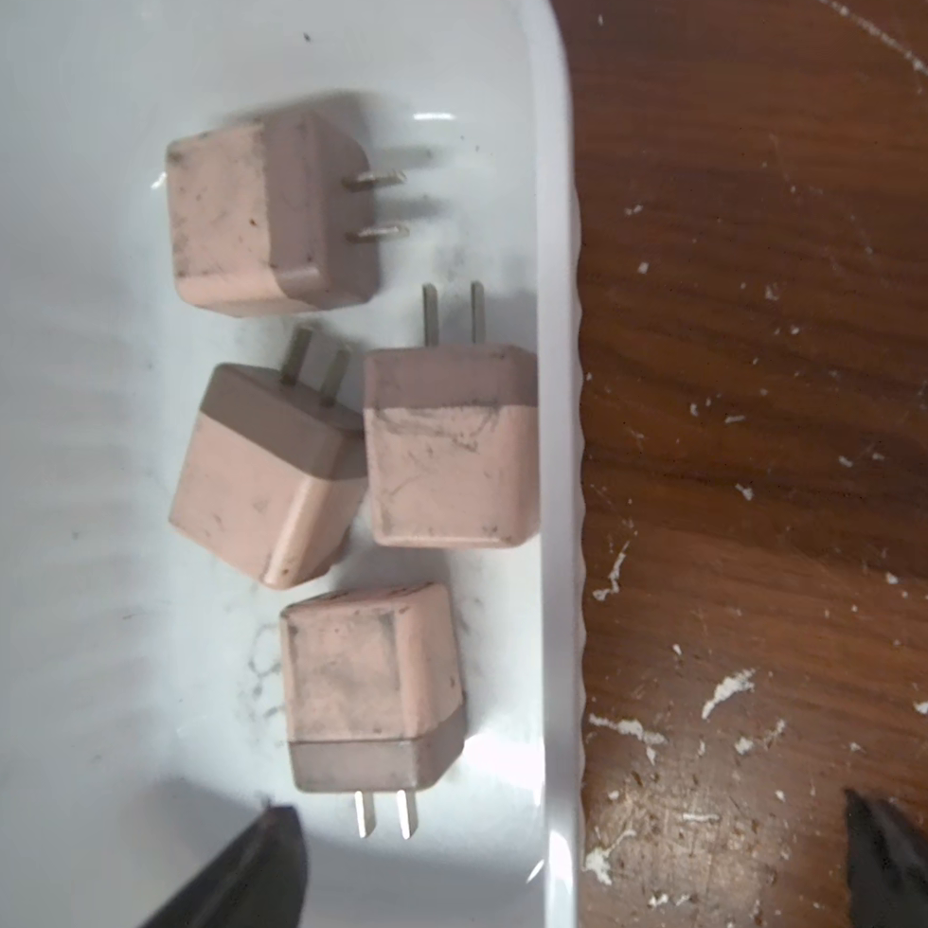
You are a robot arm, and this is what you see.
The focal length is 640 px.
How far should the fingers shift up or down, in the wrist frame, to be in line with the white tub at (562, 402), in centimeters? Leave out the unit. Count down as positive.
-5.1
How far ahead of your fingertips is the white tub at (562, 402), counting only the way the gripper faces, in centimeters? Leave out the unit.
3.8
